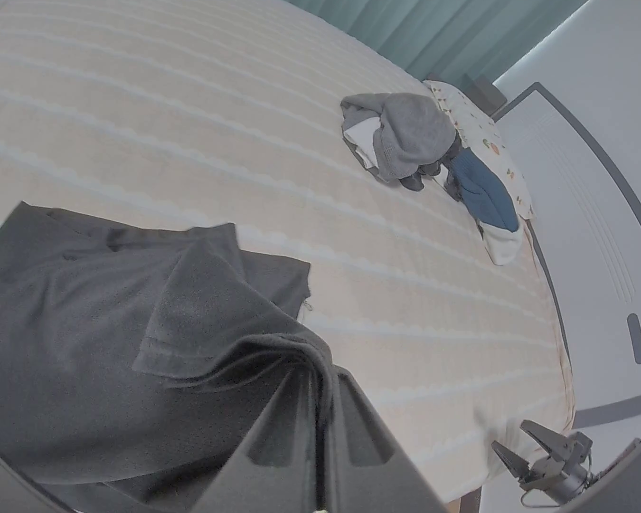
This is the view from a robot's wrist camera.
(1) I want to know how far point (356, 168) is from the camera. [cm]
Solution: Close to 37.9 cm.
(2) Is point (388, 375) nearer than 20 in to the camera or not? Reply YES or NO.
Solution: YES
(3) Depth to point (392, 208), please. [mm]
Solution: 381 mm from the camera.
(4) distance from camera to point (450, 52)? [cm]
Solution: The camera is 108.1 cm from point (450, 52).
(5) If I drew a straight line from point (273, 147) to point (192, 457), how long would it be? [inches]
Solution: About 13.2 in, straight-line.
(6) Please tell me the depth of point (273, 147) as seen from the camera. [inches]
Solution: Looks like 12.1 in.
